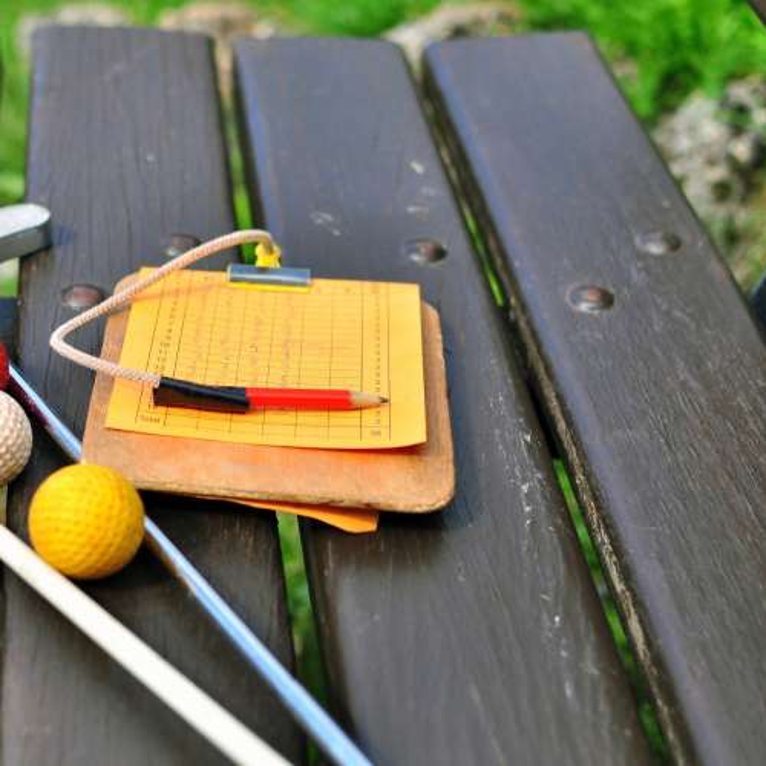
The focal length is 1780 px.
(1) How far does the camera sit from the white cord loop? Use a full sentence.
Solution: The white cord loop appears at a camera distance of 780 mm.
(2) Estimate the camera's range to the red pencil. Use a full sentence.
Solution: The distance from the camera to the red pencil is 725 mm.
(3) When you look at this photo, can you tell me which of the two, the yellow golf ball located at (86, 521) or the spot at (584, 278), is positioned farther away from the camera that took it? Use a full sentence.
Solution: Of the yellow golf ball located at (86, 521) and the spot at (584, 278), the more distant from the viewpoint is the spot at (584, 278).
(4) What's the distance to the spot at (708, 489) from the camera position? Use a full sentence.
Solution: From where the picture was taken, the spot at (708, 489) is about 715 mm away.
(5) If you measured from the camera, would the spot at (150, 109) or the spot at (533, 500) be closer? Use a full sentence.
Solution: Comparing the spot at (150, 109) with the spot at (533, 500), the nearer to the camera is the spot at (533, 500).
